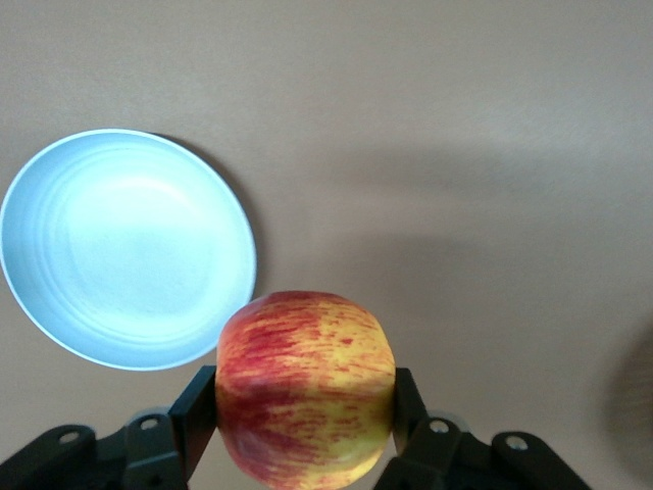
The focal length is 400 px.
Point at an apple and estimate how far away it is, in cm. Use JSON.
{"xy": [304, 375], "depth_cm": 12.2}
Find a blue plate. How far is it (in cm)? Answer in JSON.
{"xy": [128, 249], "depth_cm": 33.0}
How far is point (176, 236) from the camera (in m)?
0.329
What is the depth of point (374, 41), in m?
0.303
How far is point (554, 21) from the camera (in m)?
0.305
